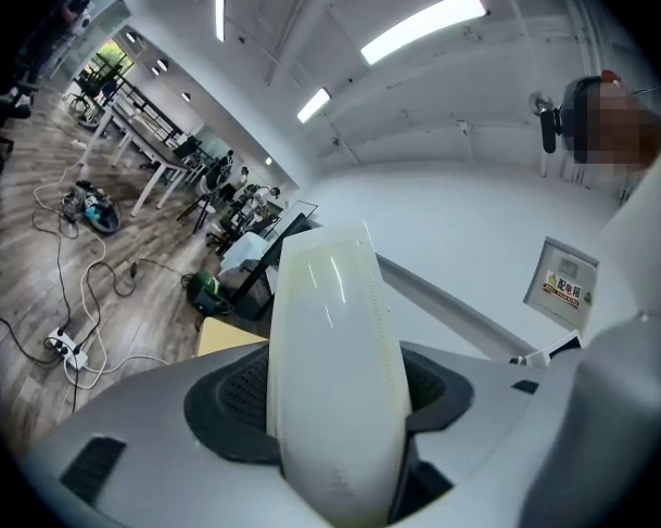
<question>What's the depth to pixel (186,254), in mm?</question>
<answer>Roughly 1610 mm.</answer>
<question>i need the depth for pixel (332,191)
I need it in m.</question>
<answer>Close to 3.128 m.</answer>
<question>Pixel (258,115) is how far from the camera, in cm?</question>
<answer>About 297.7 cm from the camera.</answer>
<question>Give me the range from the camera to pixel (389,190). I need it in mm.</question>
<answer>Looks like 2004 mm.</answer>
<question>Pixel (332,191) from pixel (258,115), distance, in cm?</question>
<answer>Best guess: 282.7 cm.</answer>
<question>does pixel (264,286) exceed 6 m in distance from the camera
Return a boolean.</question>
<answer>False</answer>
